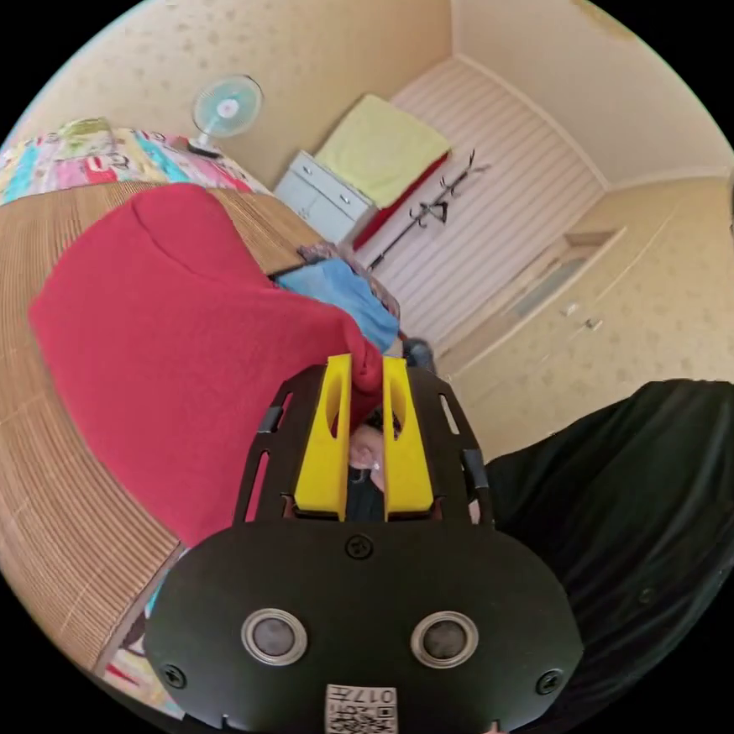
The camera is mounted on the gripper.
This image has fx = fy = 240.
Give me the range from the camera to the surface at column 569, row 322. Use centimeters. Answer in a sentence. From the viewpoint of this photo, the surface at column 569, row 322 is 116.2 cm away.
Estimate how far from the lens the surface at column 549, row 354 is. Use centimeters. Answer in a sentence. The distance between the lens and the surface at column 549, row 354 is 116.8 cm.
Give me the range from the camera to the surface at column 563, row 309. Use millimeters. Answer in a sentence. The surface at column 563, row 309 appears at a camera distance of 1283 mm.
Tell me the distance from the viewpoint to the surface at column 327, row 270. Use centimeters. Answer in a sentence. The range from the camera to the surface at column 327, row 270 is 66.2 cm.
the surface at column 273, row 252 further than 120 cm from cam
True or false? False
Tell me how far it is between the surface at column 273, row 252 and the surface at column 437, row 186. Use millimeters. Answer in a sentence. The distance of the surface at column 273, row 252 from the surface at column 437, row 186 is about 2397 mm.
